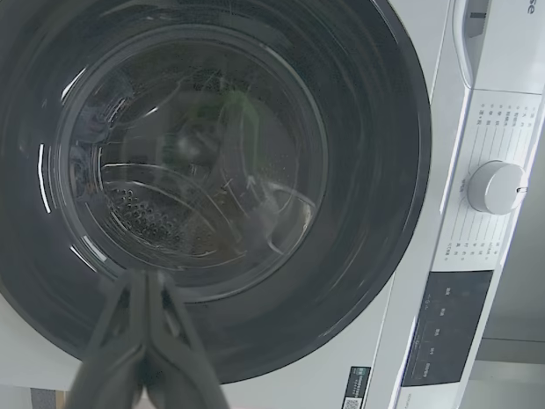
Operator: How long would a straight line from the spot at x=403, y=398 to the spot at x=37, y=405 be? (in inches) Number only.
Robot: 48.0
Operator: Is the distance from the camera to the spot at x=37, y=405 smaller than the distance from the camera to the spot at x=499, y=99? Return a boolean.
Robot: false
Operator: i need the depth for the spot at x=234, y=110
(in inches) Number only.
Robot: 19.7
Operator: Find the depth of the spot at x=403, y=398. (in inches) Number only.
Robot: 22.9
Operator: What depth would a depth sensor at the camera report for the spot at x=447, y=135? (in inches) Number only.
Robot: 20.2
